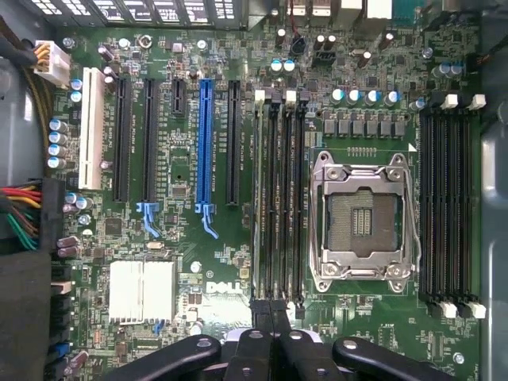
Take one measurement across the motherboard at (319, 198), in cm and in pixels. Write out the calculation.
Actual size ≈ 30.4 cm
Opposite edges: (66, 198), (478, 198)
Size in pixels = 478 - 66 = 412 px
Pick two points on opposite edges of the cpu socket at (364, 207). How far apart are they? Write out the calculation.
Actual size ≈ 8.3 cm
Opposite edges: (364, 279), (365, 165)
Size in pixels = √((365 - 364)² + (279 - 165)²) = 114 px
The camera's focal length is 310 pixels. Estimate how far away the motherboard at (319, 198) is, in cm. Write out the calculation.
Distance = focal length · actual size / size in pixels = 310 · 30.4 / 412 = 22.9 cm
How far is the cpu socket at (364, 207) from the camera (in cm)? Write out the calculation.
Distance = focal length · actual size / size in pixels = 310 · 8.3 / 114 = 22.6 cm
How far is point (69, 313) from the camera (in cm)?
22.6
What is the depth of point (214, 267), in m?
0.23
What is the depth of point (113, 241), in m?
0.23
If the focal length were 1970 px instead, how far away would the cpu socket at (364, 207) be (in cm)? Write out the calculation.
Distance = focal length · actual size / size in pixels = 1970 · 8.3 / 114 = 143.4 cm
